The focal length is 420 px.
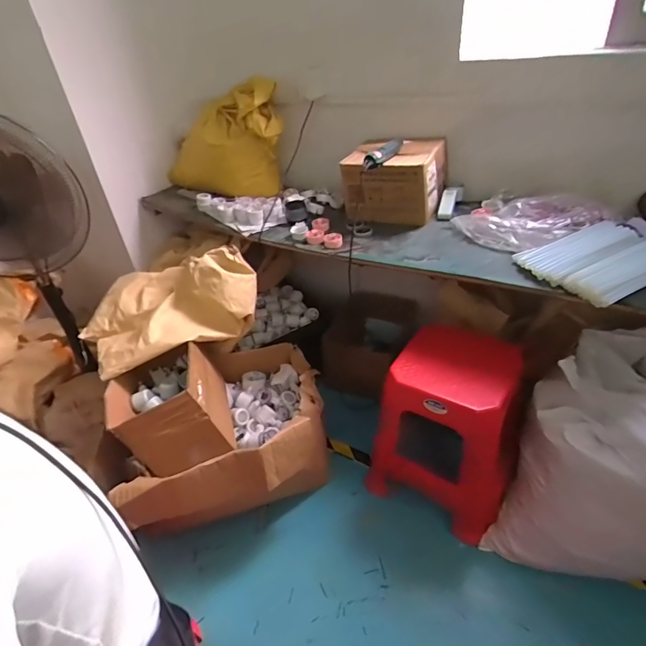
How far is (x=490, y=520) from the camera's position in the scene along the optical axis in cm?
112.6

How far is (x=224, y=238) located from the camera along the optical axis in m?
1.514

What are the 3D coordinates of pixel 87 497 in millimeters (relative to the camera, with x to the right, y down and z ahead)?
(-264, 195, 469)

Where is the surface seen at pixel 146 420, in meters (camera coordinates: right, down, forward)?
(-0.456, 0.252, 1.081)

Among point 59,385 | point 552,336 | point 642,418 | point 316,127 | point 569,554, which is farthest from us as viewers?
point 316,127

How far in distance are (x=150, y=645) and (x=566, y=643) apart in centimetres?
99.9

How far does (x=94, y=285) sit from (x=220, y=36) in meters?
1.156

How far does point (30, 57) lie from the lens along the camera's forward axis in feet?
4.284

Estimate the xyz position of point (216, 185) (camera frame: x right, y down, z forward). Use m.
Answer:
(-0.399, -0.516, 1.577)

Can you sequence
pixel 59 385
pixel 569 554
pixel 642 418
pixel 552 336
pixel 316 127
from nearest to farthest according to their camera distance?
pixel 642 418
pixel 569 554
pixel 552 336
pixel 59 385
pixel 316 127

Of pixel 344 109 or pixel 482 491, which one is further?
pixel 344 109

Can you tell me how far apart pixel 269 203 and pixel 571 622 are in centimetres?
146.4

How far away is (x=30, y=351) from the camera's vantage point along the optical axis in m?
1.517

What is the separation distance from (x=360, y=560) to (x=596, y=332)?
88.1 centimetres

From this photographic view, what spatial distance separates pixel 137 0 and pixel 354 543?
80.68 inches

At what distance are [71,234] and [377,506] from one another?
1284 mm

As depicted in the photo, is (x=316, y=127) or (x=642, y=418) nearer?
(x=642, y=418)

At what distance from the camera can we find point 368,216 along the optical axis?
4.488 ft

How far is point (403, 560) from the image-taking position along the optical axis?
116.6 centimetres

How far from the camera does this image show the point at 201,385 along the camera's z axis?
115.4 cm

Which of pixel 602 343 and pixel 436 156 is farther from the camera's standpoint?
pixel 436 156

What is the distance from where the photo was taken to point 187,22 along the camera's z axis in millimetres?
1704

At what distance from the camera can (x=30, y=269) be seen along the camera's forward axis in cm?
142.8
